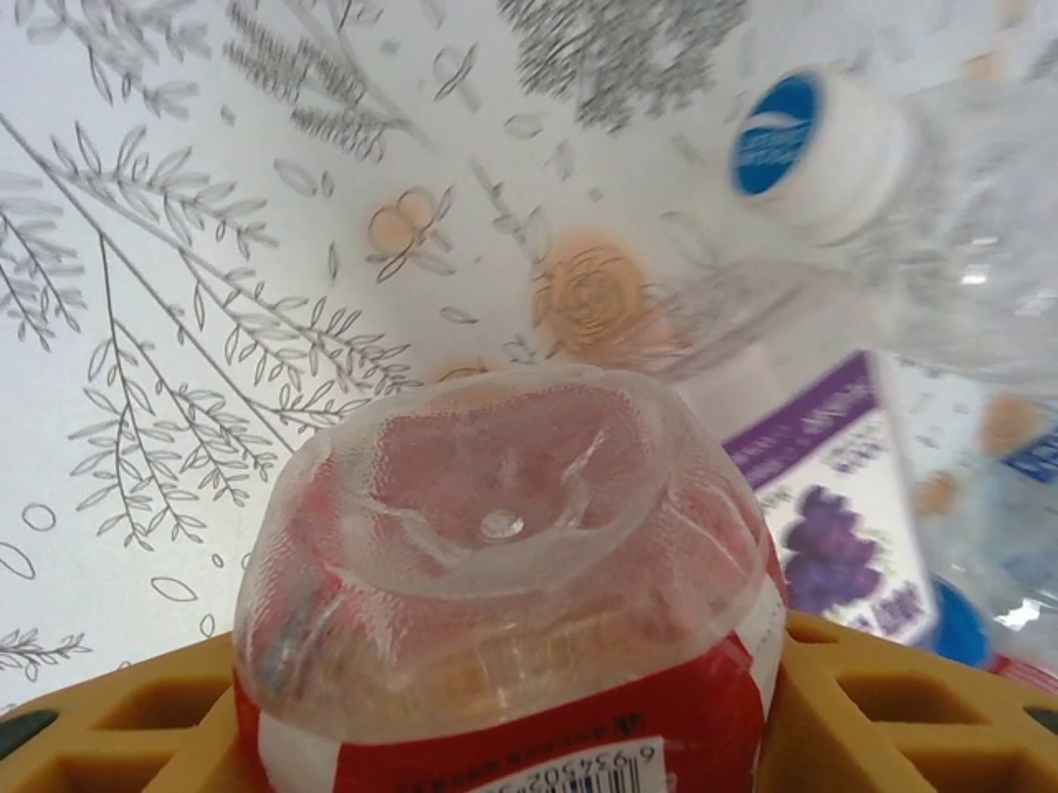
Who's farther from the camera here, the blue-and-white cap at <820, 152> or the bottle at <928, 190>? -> The bottle is the more distant one.
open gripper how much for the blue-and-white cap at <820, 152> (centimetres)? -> About 3.3 centimetres across.
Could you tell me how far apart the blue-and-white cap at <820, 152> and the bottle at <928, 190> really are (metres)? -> Somewhere around 0.090 metres.
